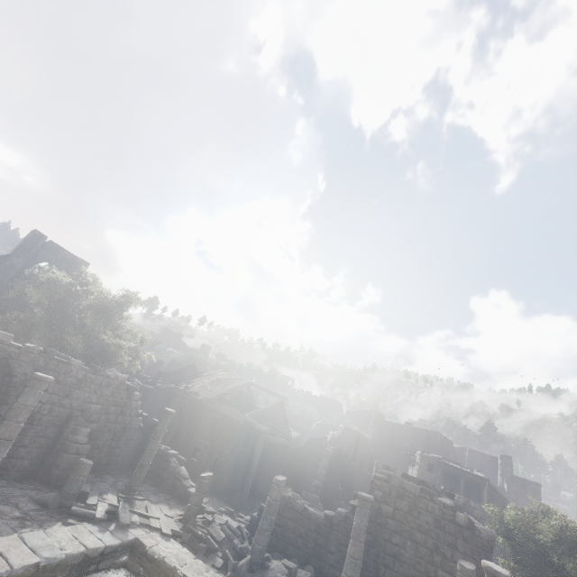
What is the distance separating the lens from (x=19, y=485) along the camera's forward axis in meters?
11.1

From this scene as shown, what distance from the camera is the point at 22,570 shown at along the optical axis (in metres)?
6.82

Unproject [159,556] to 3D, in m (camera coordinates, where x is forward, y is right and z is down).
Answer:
(9.42, -4.23, 8.76)

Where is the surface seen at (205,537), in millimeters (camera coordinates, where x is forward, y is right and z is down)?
(11633, -3363, 10051)

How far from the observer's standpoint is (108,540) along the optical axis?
9.12 m

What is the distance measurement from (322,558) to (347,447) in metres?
29.5

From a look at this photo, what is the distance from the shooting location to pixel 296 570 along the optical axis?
10953 mm

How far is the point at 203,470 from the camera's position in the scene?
23.1 m

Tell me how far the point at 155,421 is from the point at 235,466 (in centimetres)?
925

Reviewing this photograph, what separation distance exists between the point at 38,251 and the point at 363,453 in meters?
51.1

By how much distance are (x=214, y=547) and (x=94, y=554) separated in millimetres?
4538

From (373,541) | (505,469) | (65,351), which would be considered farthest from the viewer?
(505,469)

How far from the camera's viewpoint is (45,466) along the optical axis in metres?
12.2

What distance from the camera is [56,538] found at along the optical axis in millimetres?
8141

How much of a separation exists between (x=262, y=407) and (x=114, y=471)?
12.7 meters

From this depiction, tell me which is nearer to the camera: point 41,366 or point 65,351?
point 41,366

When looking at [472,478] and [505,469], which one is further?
[505,469]

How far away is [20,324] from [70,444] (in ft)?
51.6

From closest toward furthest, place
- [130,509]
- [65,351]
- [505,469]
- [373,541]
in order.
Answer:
[130,509] < [373,541] < [65,351] < [505,469]

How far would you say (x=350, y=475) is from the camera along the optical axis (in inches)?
1375

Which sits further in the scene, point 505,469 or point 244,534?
point 505,469

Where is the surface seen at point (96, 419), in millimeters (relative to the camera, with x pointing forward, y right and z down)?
(14297, -9494, 6501)

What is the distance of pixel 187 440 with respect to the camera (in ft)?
82.4
